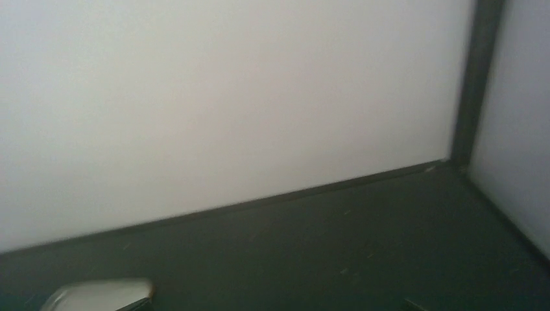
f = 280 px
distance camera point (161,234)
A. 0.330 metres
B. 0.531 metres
B. 0.531 metres

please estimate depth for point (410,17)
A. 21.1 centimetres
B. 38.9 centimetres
B. 38.9 centimetres

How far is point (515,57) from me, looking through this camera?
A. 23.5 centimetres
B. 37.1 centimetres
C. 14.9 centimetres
B. 37.1 centimetres

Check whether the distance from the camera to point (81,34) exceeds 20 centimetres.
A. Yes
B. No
A. Yes

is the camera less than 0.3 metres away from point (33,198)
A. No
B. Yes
A. No

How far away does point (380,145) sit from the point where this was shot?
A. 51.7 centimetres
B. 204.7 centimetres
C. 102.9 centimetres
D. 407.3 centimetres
A. 51.7 centimetres

